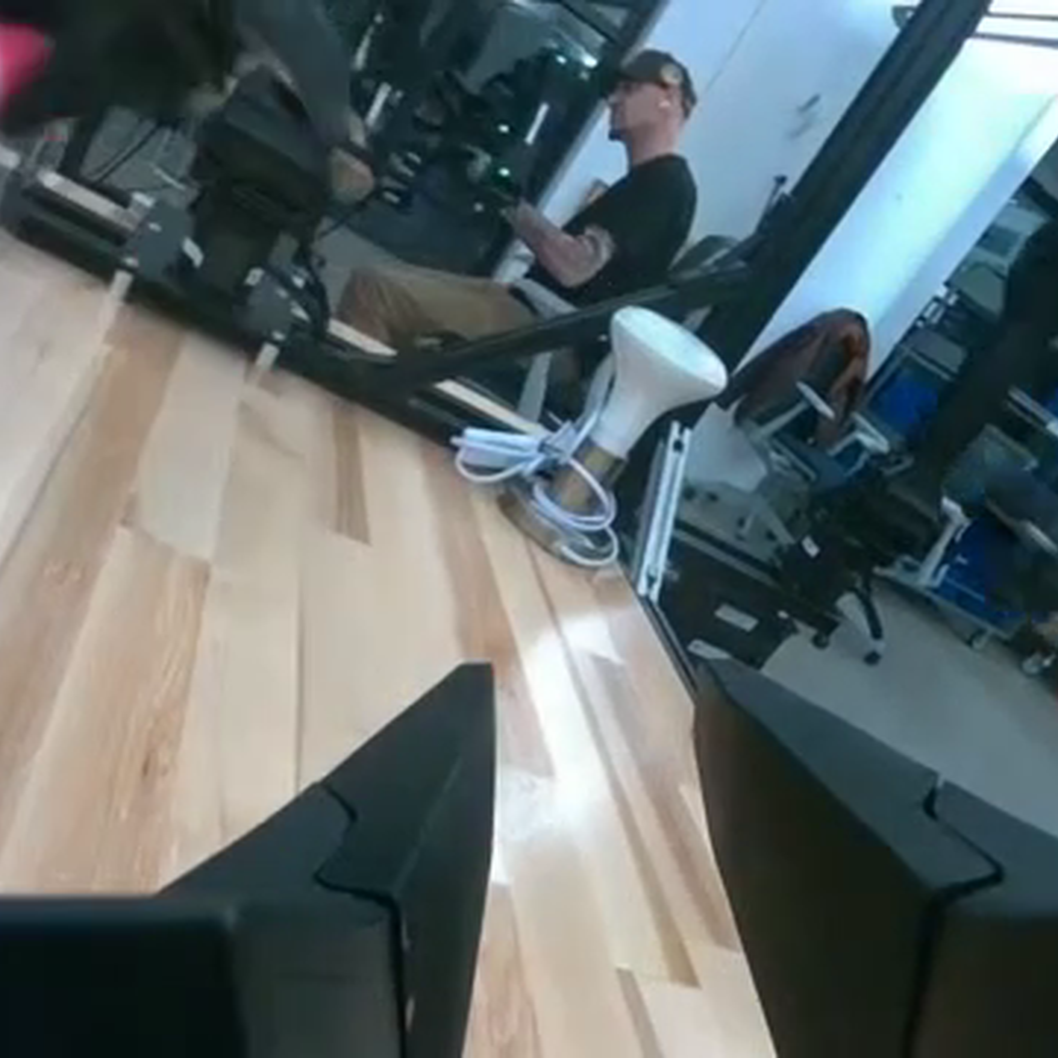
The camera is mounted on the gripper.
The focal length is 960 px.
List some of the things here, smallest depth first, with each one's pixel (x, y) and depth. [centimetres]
white desk lamp: [556, 486]; 72.2 cm
white cable: [518, 459]; 73.7 cm
brown jacket: [830, 354]; 452.0 cm
office chair: [794, 404]; 460.8 cm

